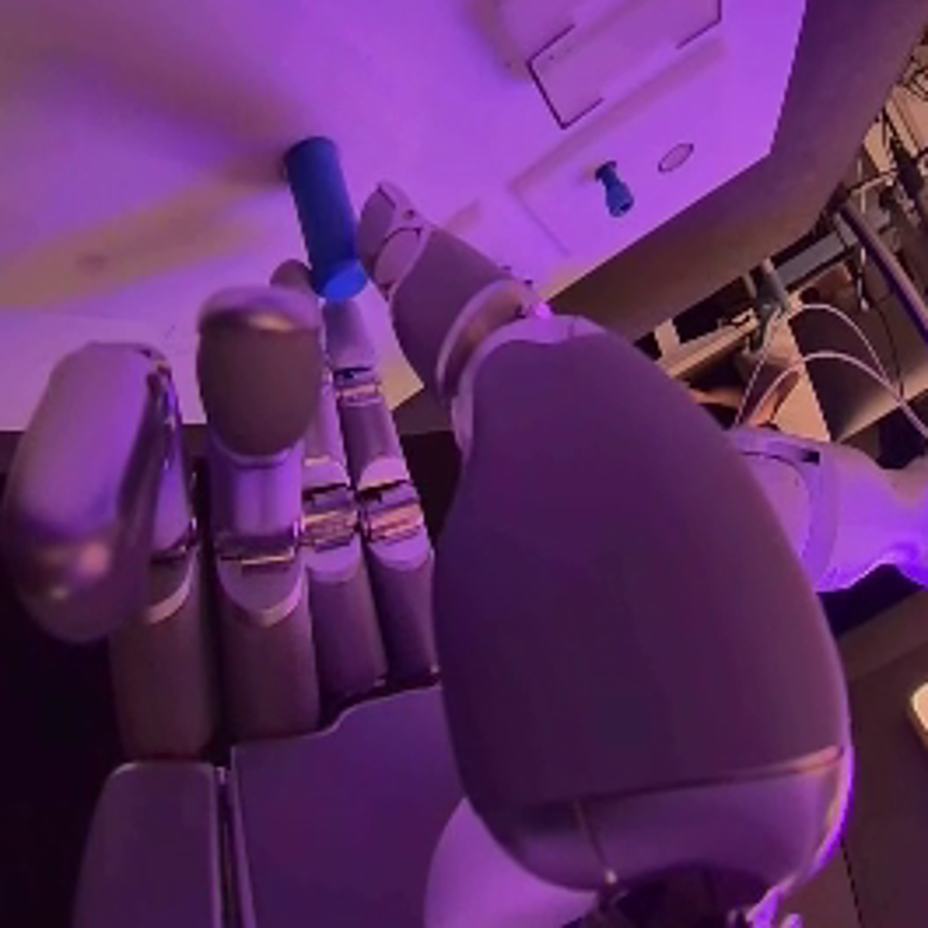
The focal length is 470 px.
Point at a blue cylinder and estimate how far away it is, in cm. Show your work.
Location: (309, 166)
Edge pixels: (307, 142), (345, 295)
Apparent size = √((345 − 307)² + (295 − 142)²) = 158 px
Physical size ≈ 4.3 cm
Depth = focal length × physical size ÷ apparent size = 470 × 4.3 ÷ 158 = 12.8 cm
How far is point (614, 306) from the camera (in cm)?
46.7
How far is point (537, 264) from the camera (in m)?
0.288
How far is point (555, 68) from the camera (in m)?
0.128
